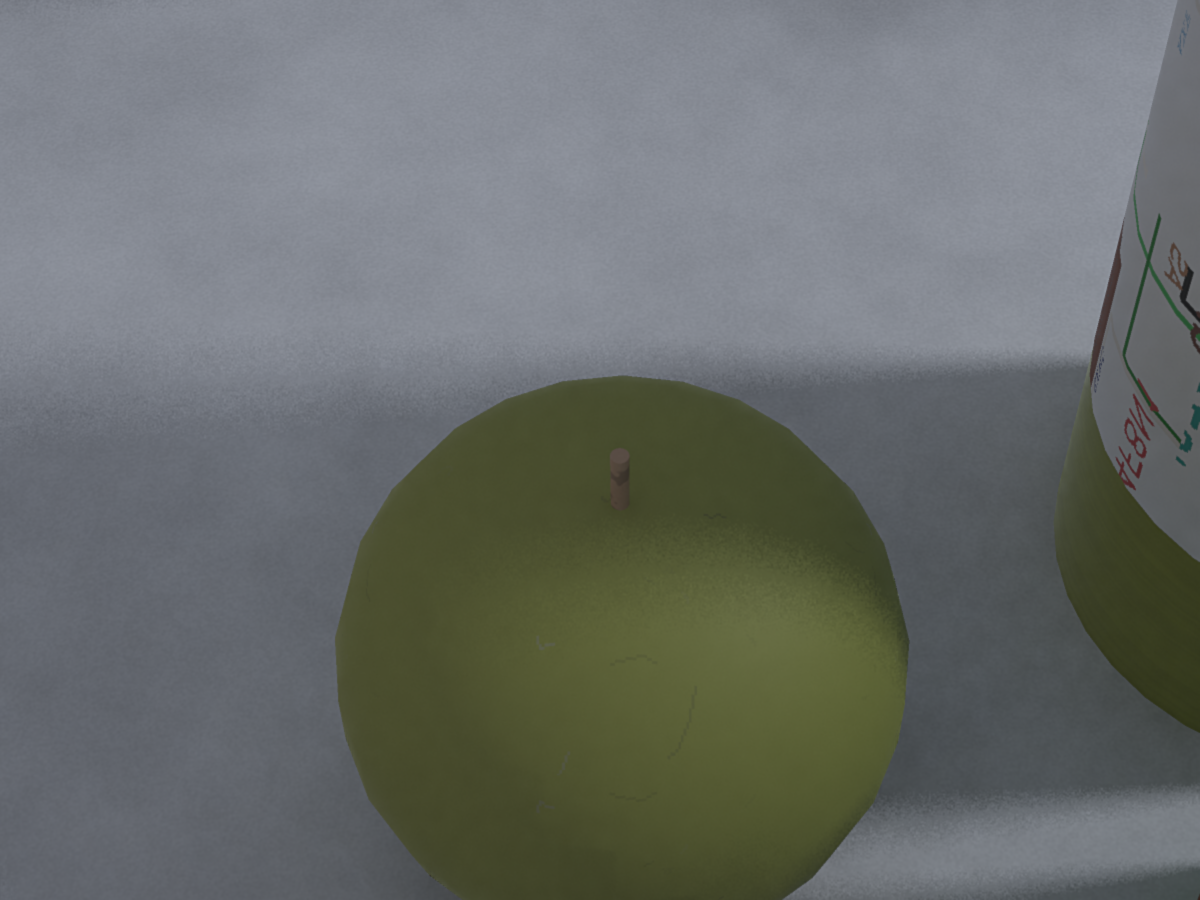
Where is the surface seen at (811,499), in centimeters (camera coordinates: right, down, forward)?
(2.9, 0.7, 30.9)

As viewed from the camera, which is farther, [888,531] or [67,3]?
[67,3]

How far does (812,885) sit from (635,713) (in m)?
0.074

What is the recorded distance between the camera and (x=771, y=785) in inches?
11.65

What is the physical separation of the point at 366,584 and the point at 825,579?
63 millimetres

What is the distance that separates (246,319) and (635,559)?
15.1cm

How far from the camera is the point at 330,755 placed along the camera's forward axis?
1.196 ft

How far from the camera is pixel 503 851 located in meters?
0.300

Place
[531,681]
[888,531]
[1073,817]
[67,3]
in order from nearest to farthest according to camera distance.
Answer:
[531,681], [1073,817], [888,531], [67,3]

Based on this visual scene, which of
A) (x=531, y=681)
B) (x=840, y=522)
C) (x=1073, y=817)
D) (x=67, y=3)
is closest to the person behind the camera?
(x=531, y=681)

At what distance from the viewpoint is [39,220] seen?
0.439m

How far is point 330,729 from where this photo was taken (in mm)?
367

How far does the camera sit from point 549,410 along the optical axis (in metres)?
0.316

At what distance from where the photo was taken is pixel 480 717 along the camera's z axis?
0.964ft

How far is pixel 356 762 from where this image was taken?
32.2 cm

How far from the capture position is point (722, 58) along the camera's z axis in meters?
0.464

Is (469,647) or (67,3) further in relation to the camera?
(67,3)

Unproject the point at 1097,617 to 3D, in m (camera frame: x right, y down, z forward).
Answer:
(0.082, 0.028, 0.371)

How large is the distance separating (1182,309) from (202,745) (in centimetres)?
16.9

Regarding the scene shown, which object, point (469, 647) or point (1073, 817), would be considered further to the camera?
point (1073, 817)

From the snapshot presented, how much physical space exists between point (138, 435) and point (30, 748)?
6.5cm

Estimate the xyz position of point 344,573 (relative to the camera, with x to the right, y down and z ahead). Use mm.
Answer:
(-44, 21, 386)

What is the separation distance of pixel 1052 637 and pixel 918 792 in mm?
38
